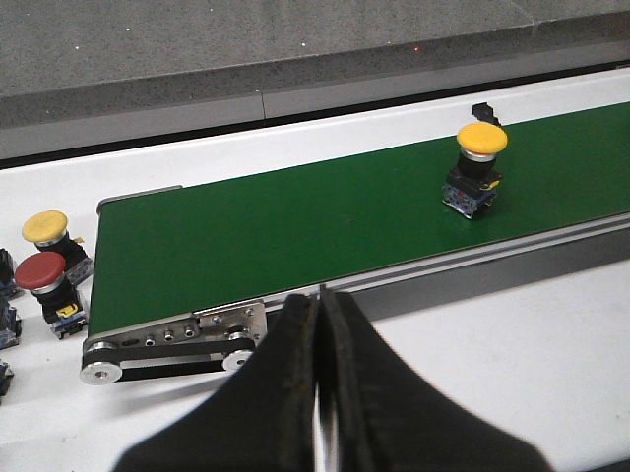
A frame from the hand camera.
- How far apart are point x=390, y=397 and point x=540, y=216 in real space, point to point?
- 39.1 cm.
- From the viewpoint of this shot, is point x=252, y=149 under 40 cm away? (Y/N)
- N.
- What is the direct line distance between point x=36, y=335 and point x=189, y=271?
- 16.5 cm.
- distance camera point x=189, y=271
- 39.1 cm.
- Let me know the depth of point x=540, y=216.
- 41.7 cm.
- Is point x=390, y=397 in front of point x=36, y=335, as seen from the camera? (Y/N)
- Y.
- Point x=559, y=288 vs point x=342, y=103: is the first one nearer the camera? (Y/N)
- Y.
